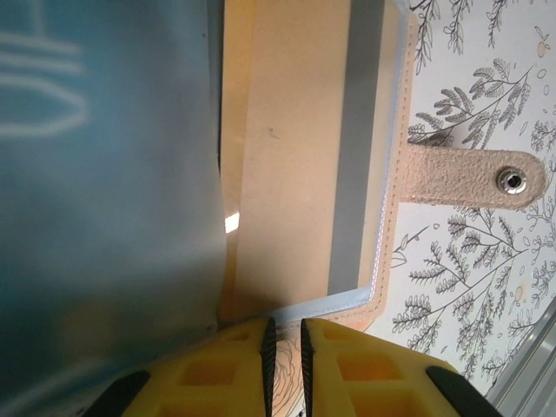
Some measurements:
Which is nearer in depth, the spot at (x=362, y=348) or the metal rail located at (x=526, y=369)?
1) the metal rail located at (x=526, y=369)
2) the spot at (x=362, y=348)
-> 2
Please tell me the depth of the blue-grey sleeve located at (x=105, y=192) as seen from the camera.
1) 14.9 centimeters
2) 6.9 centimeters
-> 2
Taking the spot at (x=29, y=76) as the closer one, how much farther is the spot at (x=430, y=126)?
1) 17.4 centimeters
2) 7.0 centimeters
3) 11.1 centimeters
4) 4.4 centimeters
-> 2
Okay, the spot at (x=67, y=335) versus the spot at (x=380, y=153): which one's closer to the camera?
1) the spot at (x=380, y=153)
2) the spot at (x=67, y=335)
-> 2
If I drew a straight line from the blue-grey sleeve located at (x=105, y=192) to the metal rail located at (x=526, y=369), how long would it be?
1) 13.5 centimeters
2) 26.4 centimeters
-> 2
